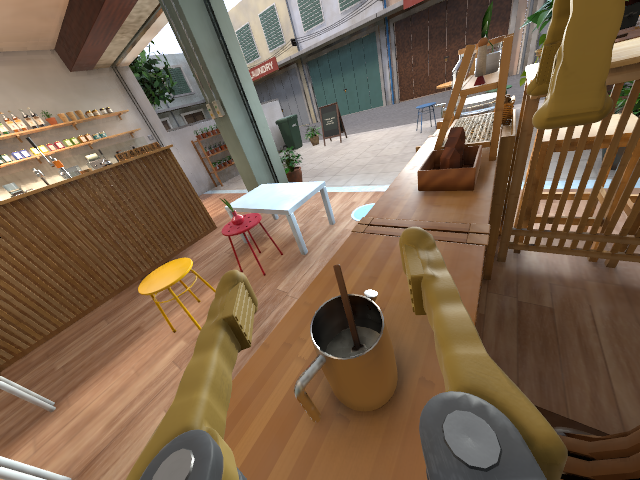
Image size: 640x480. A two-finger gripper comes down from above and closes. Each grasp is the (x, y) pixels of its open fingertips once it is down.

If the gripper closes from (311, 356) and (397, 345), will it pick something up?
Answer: Yes

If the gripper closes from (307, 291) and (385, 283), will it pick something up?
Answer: No

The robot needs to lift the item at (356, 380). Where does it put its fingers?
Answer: [[310, 346], [396, 351]]

